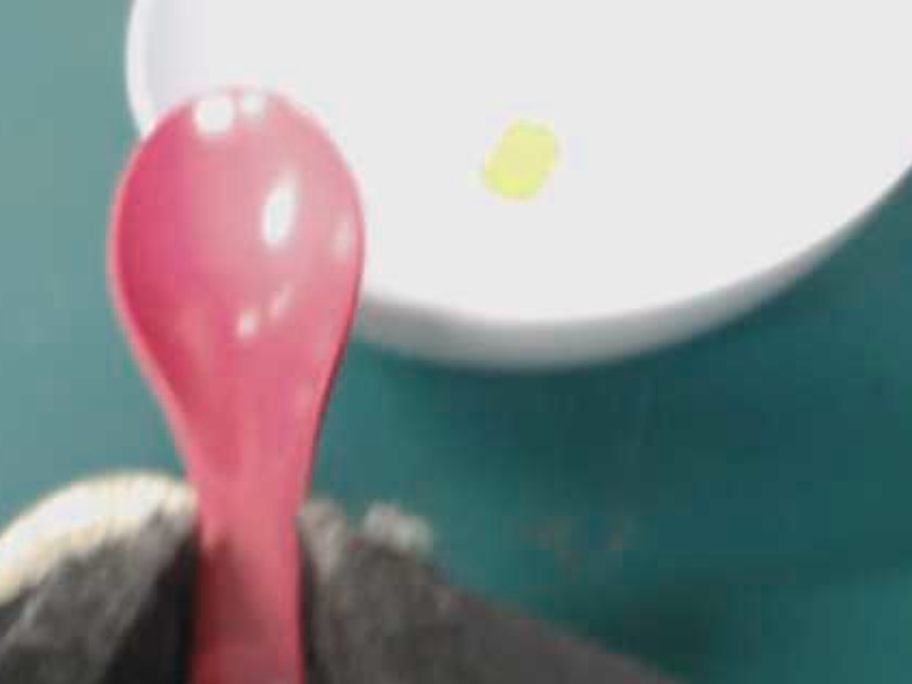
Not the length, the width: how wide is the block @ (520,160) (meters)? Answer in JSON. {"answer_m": 0.014}
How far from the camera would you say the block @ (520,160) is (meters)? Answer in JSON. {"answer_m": 0.304}
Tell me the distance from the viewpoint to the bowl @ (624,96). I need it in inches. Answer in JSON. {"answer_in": 12.5}
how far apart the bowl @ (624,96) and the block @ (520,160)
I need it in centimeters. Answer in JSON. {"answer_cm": 3.5}
